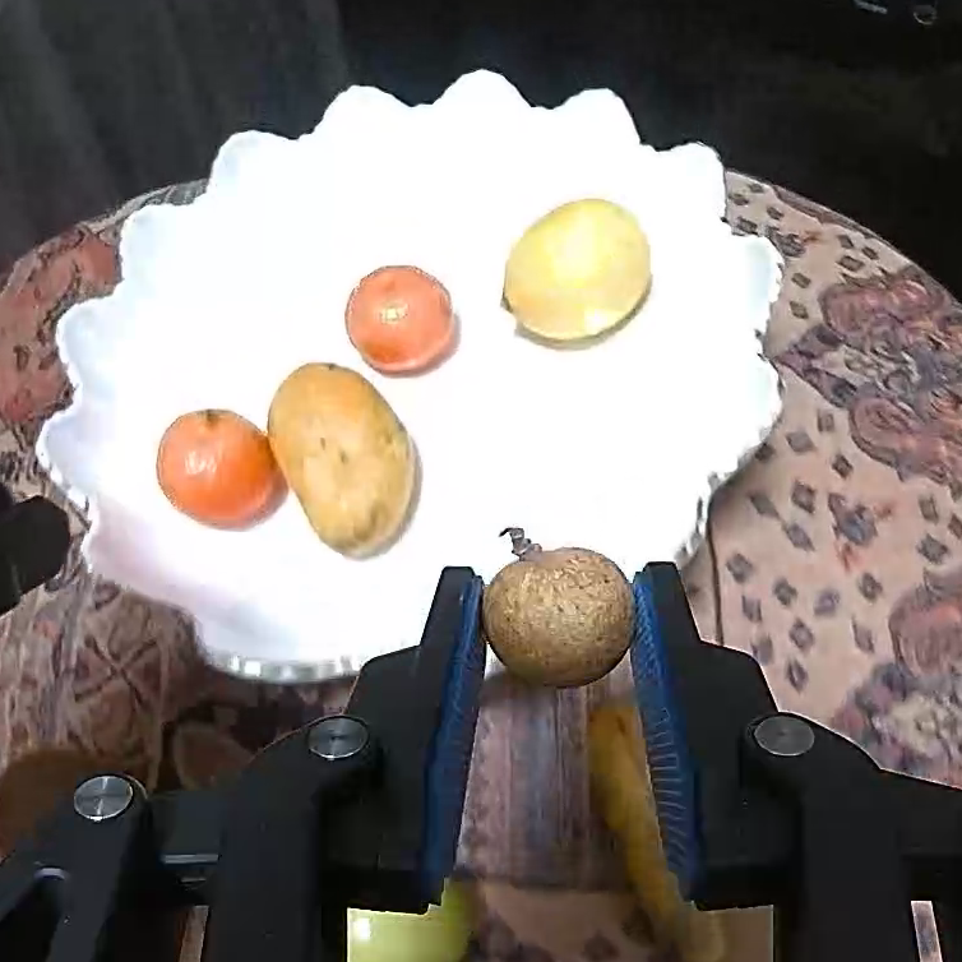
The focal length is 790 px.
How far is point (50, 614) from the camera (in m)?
0.273
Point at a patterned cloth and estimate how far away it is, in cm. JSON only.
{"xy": [879, 553], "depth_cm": 27.2}
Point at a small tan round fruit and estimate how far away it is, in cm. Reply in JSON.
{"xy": [560, 610], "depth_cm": 10.6}
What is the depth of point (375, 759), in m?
0.071
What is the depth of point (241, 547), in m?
0.278
